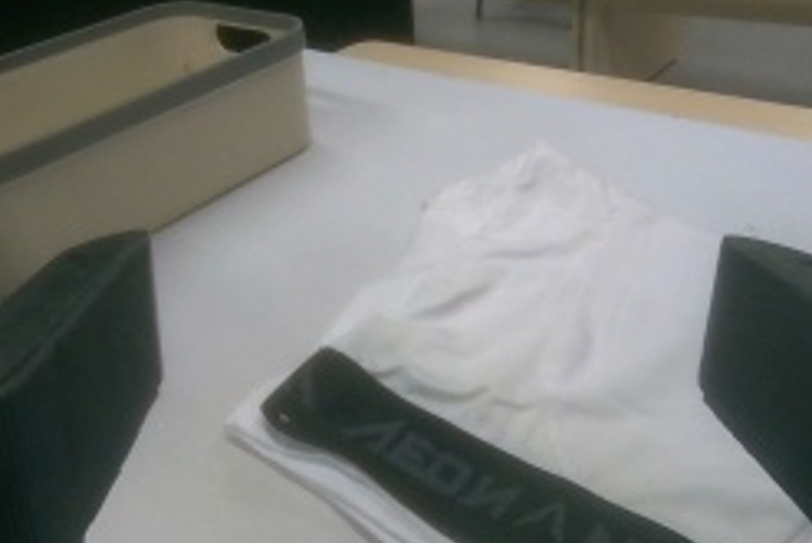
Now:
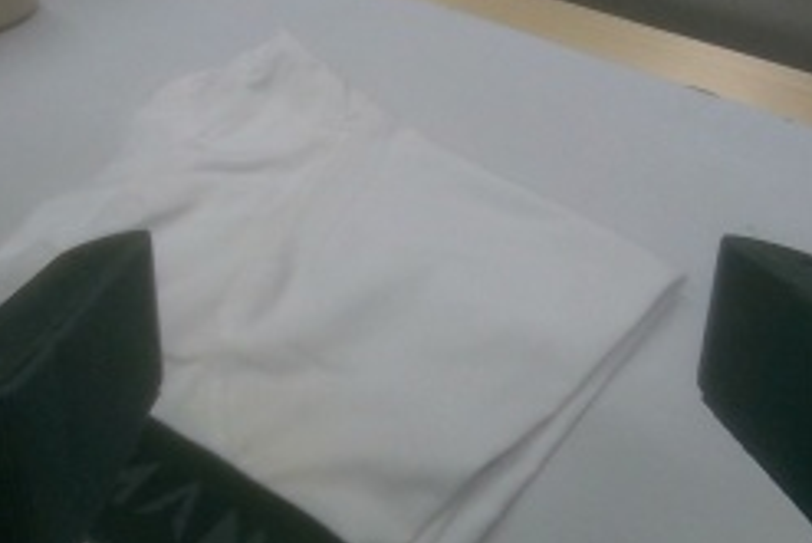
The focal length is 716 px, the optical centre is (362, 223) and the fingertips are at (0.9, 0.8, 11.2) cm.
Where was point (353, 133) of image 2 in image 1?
[618, 222]
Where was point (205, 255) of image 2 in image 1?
[513, 324]
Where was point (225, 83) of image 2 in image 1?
[495, 187]
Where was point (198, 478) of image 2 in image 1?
[561, 499]
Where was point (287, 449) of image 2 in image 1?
[632, 478]
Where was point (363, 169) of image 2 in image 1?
[635, 251]
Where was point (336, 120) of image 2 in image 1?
[601, 212]
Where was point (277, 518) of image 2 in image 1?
[644, 531]
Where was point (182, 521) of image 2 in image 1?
[559, 531]
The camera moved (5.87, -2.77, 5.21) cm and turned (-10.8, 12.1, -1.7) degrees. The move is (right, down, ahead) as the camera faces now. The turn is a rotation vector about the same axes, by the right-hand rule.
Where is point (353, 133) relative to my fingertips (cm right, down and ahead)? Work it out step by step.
In image 1: (618, 222)
Lens distortion: small
Without the rotation = (618, 222) rotated by (10.8, -12.1, 1.7) degrees = (462, 94)
Shift in x = 462 − 353 = 109 px
Pixels from centre = 462 − 362 = 100 px
Depth = (focal length × move right − pixels from centre × move ahead) / shift = (716 × 5.87 − 100 × 5.21) / 109 = (4202.92 − 521) / 109 = 3681.92 / 109 = 33.8 cm
Right of the camera = (x − centre x) × depth / focal length = (353 − 362) × 33.8 / 716 = -0.4 cm
Down from the camera = (y − centre y) × depth / focal length = (133 − 223) × 33.8 / 716 = -4.2 cm
From the fingertips = (right, down, depth) − fingertips = (-0.4, -4.2, 33.8) − (0.9, 0.8, 11.2) = (-1.3, -5.0, 22.6) cm
Between the fingers? no
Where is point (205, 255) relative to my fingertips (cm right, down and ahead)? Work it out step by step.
In image 1: (513, 324)
Lens distortion: small
Without the rotation = (513, 324) rotated by (10.8, -12.1, 1.7) degrees = (358, 189)
Shift in x = 358 − 205 = 153 px
Pixels from centre = 358 − 362 = -4 px
Depth = (focal length × move right − pixels from centre × move ahead) / shift = (716 × 5.87 − (-4) × 5.21) / 153 = (4202.92 − (-20.84)) / 153 = 4223.76 / 153 = 27.6 cm
Right of the camera = (x − centre x) × depth / focal length = (205 − 362) × 27.6 / 716 = -6.1 cm
Down from the camera = (y − centre y) × depth / focal length = (255 − 223) × 27.6 / 716 = 1.2 cm
From the fingertips = (right, down, depth) − fingertips = (-6.1, 1.2, 27.6) − (0.9, 0.8, 11.2) = (-7.0, 0.4, 16.4) cm
Between the fingers? no
